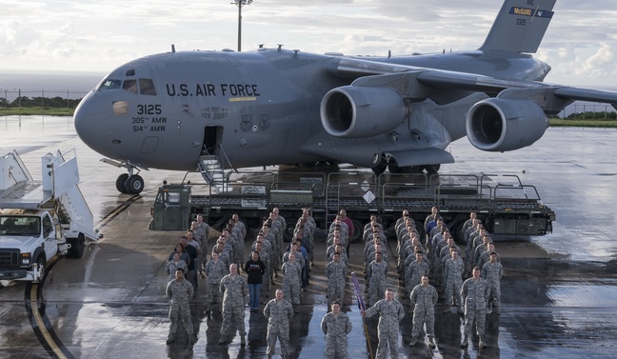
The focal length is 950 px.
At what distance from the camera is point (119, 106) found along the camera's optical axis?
78.8ft

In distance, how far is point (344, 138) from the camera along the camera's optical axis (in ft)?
87.0

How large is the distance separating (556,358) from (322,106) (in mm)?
13716

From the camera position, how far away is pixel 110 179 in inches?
1282

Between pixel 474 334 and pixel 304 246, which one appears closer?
pixel 474 334

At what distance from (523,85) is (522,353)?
43.0 ft

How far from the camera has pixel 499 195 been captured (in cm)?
2513

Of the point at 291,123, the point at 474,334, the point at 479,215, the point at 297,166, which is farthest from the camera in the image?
the point at 297,166

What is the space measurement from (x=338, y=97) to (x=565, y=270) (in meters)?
9.16

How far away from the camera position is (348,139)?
27347mm

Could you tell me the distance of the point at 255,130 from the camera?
25957 millimetres

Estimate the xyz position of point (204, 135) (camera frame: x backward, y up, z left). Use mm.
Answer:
(-25162, 1150, 2734)

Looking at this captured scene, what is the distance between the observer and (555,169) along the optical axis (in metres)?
36.5

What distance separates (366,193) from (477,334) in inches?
302

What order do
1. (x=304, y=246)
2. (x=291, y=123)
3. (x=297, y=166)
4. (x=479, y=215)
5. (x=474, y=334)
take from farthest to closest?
(x=297, y=166)
(x=291, y=123)
(x=479, y=215)
(x=304, y=246)
(x=474, y=334)

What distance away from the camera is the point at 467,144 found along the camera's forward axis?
49.1 metres

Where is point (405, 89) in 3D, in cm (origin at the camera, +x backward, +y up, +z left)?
(-2669, 253, -274)

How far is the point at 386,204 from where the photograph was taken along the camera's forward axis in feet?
70.2

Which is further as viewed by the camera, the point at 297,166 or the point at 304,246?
the point at 297,166

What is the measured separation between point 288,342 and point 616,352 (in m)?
4.67

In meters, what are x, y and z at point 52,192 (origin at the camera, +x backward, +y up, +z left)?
(-19.00, -0.27, 5.02)

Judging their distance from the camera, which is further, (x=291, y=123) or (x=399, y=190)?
(x=291, y=123)

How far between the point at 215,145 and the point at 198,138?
0.74 m
